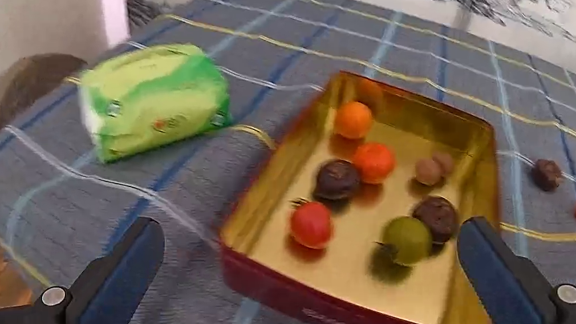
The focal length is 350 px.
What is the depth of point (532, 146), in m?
0.395
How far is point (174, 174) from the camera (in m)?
0.256
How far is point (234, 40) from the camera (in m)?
0.498
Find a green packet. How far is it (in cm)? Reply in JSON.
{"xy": [150, 97], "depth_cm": 28.4}
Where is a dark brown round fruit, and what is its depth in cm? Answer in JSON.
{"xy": [546, 172], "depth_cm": 32.5}
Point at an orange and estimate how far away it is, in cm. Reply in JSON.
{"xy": [353, 120], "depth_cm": 33.8}
